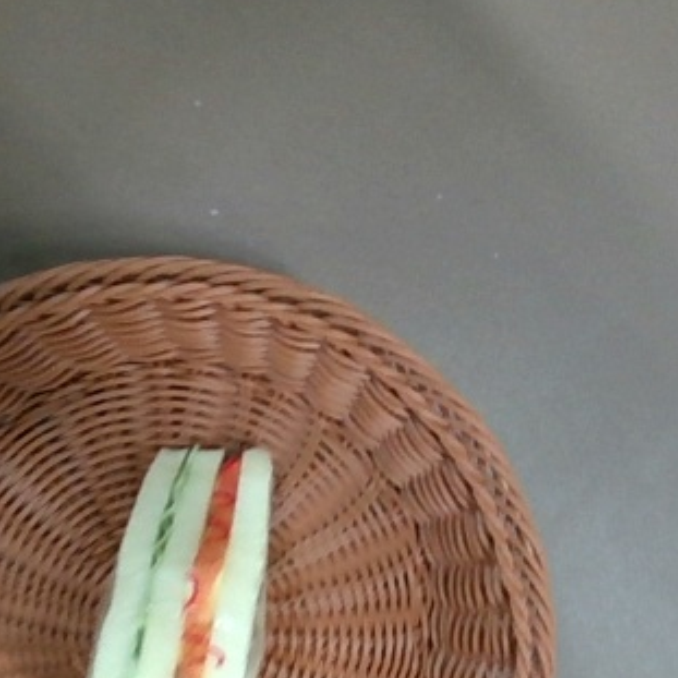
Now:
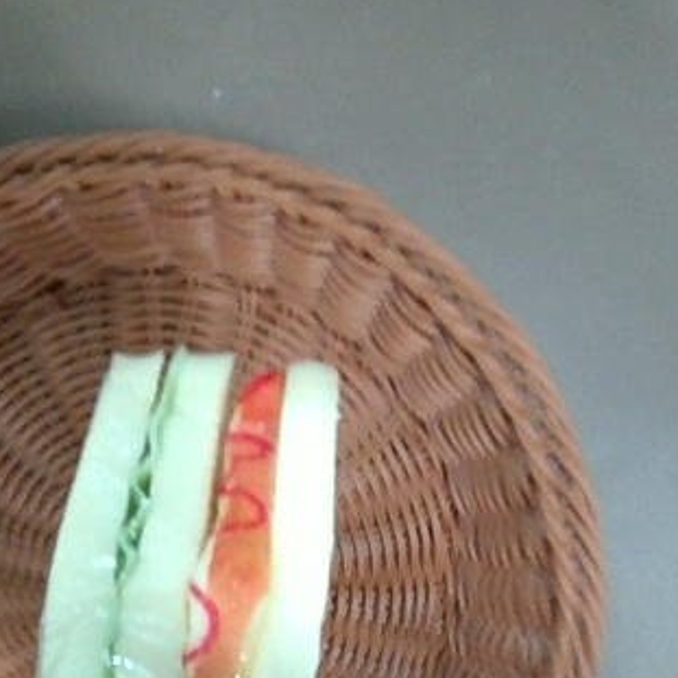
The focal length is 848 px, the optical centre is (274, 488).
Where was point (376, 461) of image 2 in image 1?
[358, 522]
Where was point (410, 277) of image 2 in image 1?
[383, 372]
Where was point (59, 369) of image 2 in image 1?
[84, 447]
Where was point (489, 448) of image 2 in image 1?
[454, 510]
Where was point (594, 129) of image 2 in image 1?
[533, 239]
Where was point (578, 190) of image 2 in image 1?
[523, 290]
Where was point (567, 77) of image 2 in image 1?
[510, 197]
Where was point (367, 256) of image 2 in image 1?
[346, 354]
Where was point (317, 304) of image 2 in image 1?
[304, 389]
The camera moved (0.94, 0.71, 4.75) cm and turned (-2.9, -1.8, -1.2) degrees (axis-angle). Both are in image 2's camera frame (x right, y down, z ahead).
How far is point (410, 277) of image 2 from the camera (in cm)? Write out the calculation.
Same point in image 1: (383, 372)
Lens distortion: small
Without the rotation = (383, 372) rotated by (2.9, 1.8, 1.2) degrees = (414, 330)
Parallax in y = 330 - 277 = 53 px
Pixels from centre = 330 - 488 = -158 px
Depth = (focal length * move down - pixels from centre * move ahead) / parallax = (848 * 0.71 - (-158) * 4.75) / 53 = (602.08 - (-750.5)) / 53 = 1352.58 / 53 = 25.5 cm
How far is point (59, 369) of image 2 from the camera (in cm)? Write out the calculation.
Same point in image 1: (84, 447)
Lens distortion: small
Without the rotation = (84, 447) rotated by (2.9, 1.8, 1.2) degrees = (112, 401)
Parallax in x = 112 - 59 = 53 px
Pixels from centre = 112 - 274 = -162 px
Depth = (focal length * move right - pixels from centre * move ahead) / parallax = (848 * 0.94 - (-162) * 4.75) / 53 = (797.12 - (-769.5)) / 53 = 1566.62 / 53 = 29.6 cm
